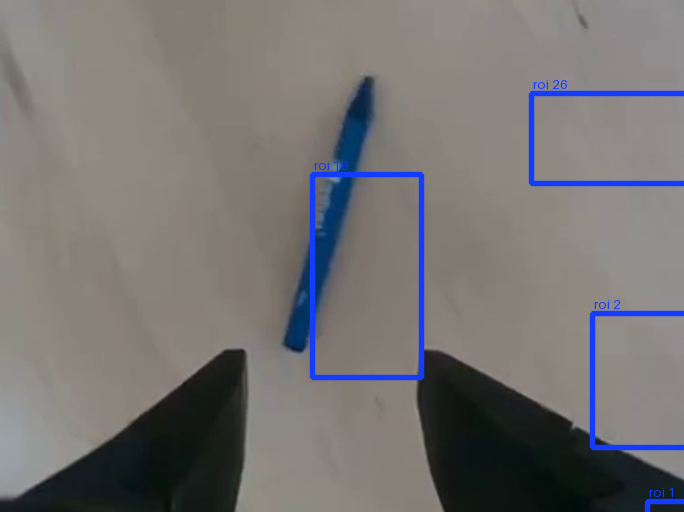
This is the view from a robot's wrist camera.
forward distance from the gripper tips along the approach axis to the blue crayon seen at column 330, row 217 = 8.2 cm
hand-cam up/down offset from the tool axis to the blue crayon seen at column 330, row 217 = up: 0.8 cm
